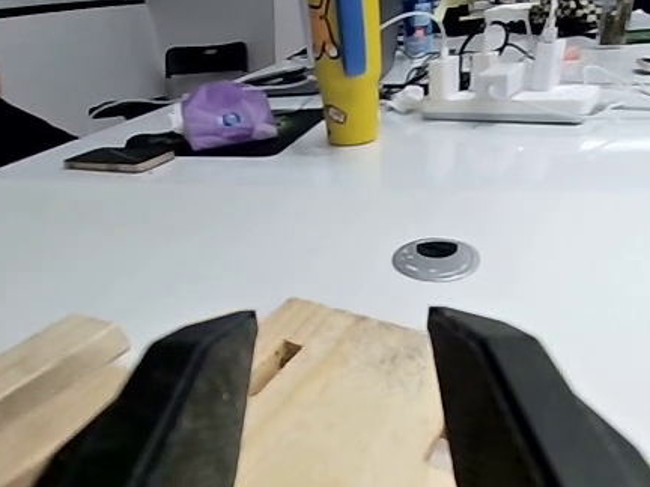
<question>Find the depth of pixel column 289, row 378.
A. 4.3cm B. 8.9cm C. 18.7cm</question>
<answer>C</answer>
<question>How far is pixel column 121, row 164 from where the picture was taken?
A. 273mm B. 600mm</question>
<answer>B</answer>
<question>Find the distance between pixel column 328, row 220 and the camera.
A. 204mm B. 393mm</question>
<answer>B</answer>
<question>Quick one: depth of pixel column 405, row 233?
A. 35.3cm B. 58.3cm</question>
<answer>A</answer>
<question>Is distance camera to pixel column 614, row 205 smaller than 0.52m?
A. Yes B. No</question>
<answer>A</answer>
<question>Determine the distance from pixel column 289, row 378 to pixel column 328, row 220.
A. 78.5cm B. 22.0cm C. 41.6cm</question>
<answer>B</answer>
